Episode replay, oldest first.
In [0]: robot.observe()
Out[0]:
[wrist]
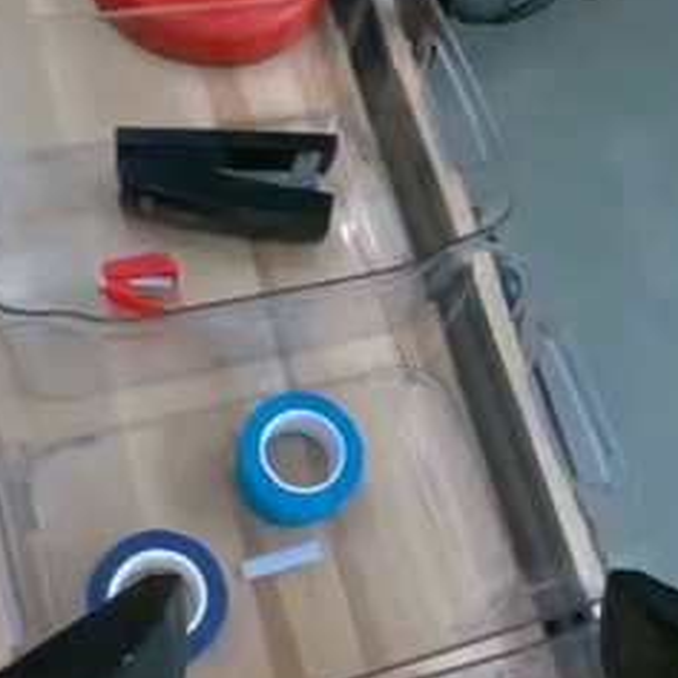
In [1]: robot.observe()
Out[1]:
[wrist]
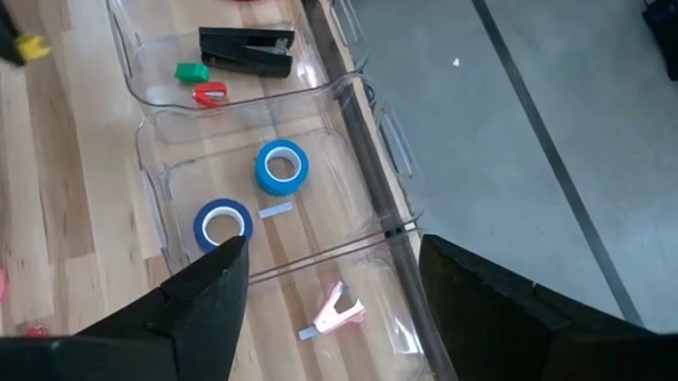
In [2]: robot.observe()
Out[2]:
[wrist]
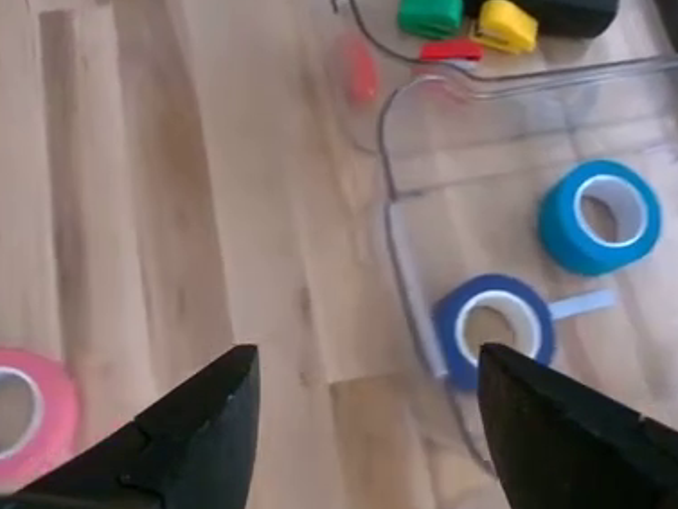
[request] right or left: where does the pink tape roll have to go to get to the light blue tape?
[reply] right
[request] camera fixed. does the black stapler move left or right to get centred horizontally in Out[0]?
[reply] right
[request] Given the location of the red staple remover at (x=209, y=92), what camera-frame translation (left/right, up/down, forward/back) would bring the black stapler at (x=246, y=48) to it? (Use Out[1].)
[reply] left: 0.043 metres, down: 0.059 metres and back: 0.014 metres
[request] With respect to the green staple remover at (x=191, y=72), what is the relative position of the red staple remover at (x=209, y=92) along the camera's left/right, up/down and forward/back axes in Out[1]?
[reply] right: 0.021 metres, down: 0.023 metres and forward: 0.005 metres
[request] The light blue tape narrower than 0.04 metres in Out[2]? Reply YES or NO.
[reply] NO
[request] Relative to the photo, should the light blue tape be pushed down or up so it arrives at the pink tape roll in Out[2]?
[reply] down
